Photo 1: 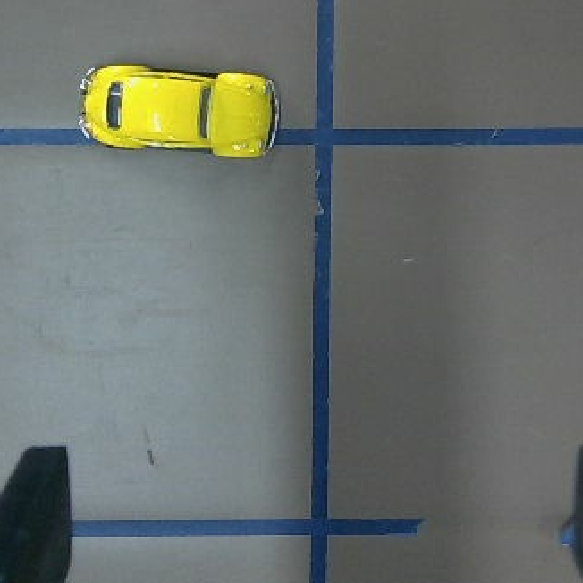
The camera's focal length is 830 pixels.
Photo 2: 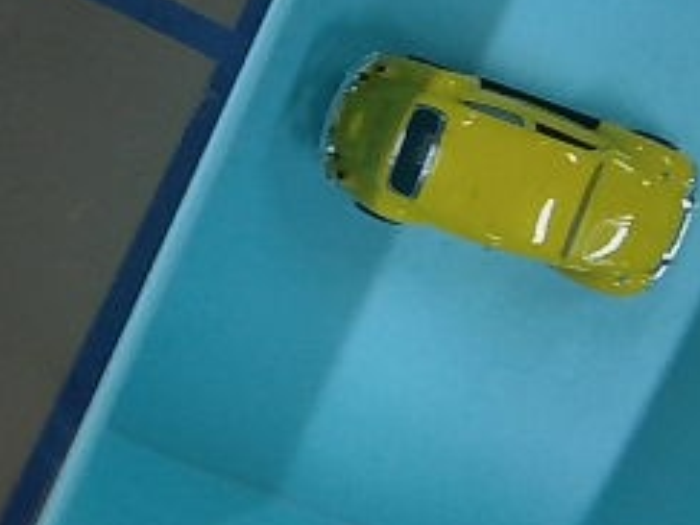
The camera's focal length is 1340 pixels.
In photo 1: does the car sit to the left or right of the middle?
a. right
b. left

b

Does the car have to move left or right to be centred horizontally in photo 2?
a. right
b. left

b

